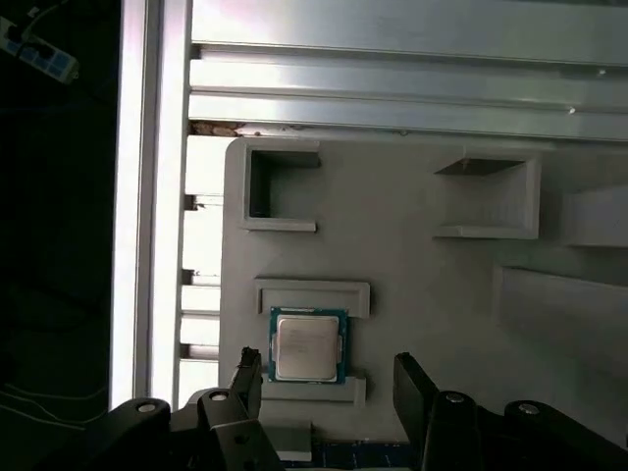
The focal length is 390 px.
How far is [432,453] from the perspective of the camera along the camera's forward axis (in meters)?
0.081

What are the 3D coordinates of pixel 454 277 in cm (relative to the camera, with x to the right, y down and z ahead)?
(7.4, 1.8, 20.1)

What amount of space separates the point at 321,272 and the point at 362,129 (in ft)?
0.260

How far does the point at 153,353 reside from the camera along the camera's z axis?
21.0 cm

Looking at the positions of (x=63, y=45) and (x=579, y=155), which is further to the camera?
(x=63, y=45)

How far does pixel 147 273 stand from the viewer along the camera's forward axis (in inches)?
8.27

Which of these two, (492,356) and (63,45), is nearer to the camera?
(492,356)

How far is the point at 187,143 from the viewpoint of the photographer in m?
0.207

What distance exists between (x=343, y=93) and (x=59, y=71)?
1133 millimetres

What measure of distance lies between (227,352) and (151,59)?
0.160 metres

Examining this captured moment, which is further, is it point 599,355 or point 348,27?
point 348,27

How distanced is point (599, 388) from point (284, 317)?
0.172 m

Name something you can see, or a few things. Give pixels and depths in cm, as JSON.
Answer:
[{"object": "grey fixture plate", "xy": [412, 274], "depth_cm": 20.1}, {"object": "cpu", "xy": [307, 346], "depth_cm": 18.8}]

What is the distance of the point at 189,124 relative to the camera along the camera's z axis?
20.8 cm

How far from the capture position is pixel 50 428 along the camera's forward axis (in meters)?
1.075

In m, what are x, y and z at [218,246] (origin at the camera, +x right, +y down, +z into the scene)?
(-0.050, 0.002, 0.208)

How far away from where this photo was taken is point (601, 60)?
8.07 inches

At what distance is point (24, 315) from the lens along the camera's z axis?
105.6 cm
